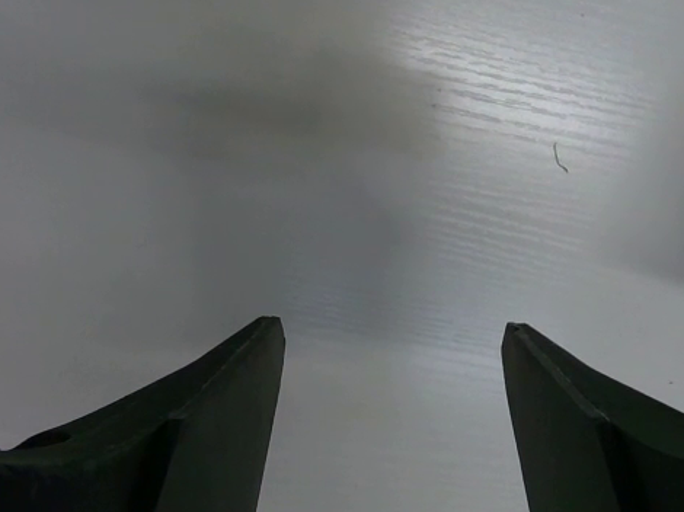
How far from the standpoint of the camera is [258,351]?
130 millimetres

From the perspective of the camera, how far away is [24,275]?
21.2cm

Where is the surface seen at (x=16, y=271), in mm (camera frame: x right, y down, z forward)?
(-114, 5, 212)

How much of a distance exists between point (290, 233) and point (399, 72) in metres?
0.067

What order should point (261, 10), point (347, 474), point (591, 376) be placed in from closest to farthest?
point (591, 376), point (261, 10), point (347, 474)

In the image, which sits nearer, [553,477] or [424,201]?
[553,477]

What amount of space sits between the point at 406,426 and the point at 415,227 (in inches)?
3.38

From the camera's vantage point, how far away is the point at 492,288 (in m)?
0.211

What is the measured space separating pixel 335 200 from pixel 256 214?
0.091 feet

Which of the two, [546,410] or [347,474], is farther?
[347,474]

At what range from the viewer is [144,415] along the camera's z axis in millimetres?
88

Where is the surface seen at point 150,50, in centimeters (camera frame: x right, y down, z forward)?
(-5.9, -6.4, 18.4)

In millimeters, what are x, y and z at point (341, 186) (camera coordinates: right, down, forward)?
(0, -24, 198)

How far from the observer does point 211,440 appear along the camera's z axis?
0.324ft

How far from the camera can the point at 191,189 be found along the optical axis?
20.0 centimetres

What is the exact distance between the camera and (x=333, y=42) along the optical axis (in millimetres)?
181

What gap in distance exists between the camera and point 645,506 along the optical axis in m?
0.063

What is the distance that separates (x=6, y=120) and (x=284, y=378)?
0.424ft

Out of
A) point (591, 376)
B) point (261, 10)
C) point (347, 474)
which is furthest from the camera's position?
point (347, 474)

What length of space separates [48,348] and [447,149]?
16.3 cm

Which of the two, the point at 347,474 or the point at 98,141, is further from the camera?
the point at 347,474

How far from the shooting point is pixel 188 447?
88 millimetres

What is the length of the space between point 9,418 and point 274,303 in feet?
0.376
